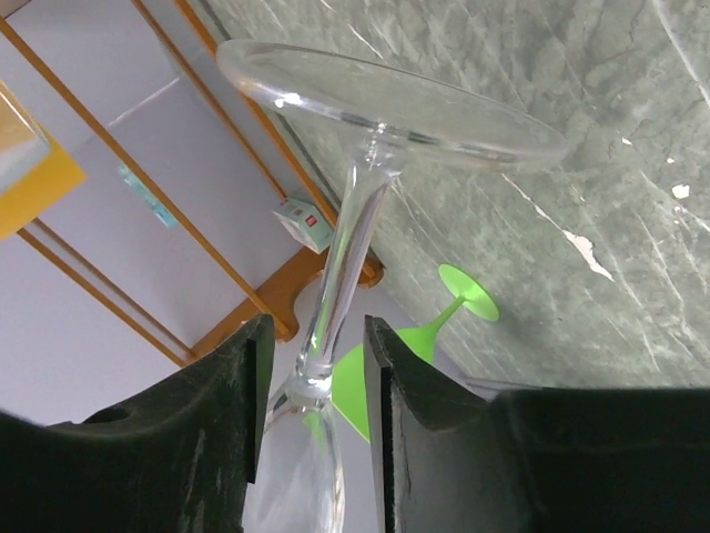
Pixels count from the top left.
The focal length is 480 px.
Q: When you look at this picture and think about how far things are from the camera, which would you say is nearer, point (3, 124) or point (676, 305)?
A: point (3, 124)
Q: What depth does the camera see point (212, 435) at? Measure in centimeters.
A: 7.1 cm
Q: How far from the camera would you say point (569, 332) is? Measure in centimeters.
A: 36.3 cm
Q: Which one is deeper in the image, point (233, 419) or point (261, 233)?
A: point (261, 233)
Q: Where along the depth axis is point (150, 400), counting from the camera? Measure in centimeters.
A: 8.0 cm
